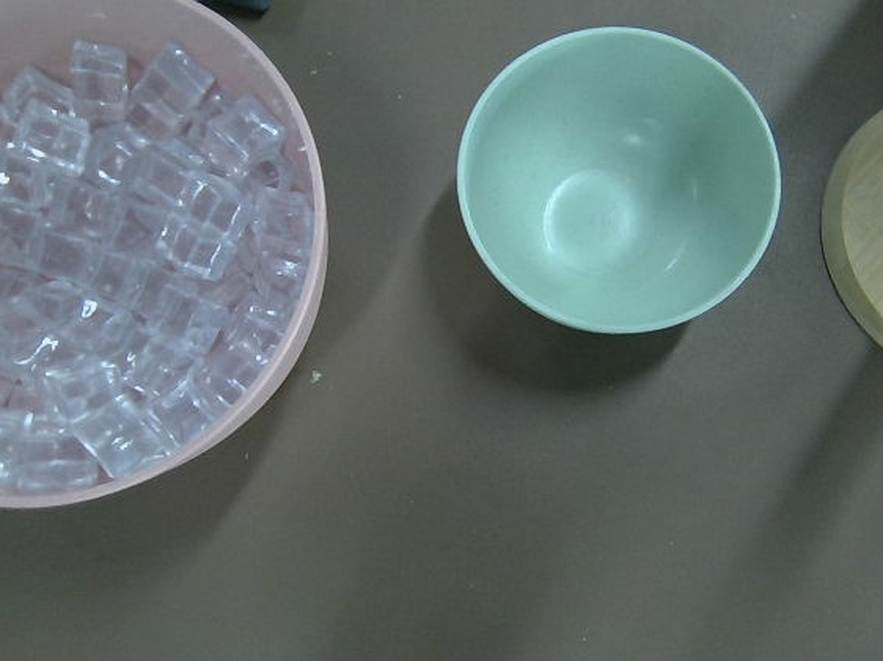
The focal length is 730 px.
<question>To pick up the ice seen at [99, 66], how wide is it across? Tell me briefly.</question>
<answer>Approximately 2.3 centimeters.</answer>
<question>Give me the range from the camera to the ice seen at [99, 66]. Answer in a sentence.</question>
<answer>I'd say 30.4 centimeters.</answer>
